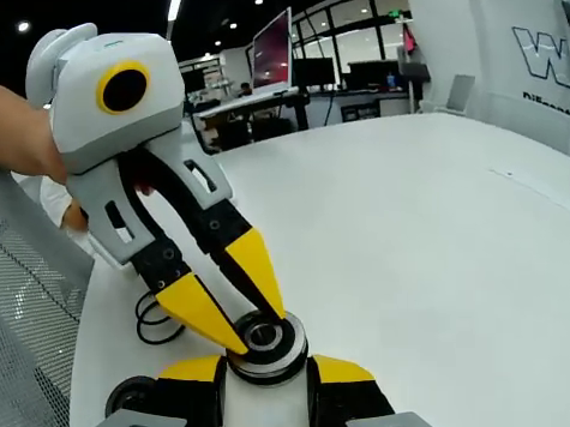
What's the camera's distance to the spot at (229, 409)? 9.5 centimeters
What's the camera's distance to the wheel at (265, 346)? 10.8 centimeters
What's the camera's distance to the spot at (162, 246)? 10.7 centimeters
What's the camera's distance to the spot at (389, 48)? 272.4 centimeters
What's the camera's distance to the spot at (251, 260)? 12.2 centimeters
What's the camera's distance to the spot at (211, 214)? 12.6 centimeters
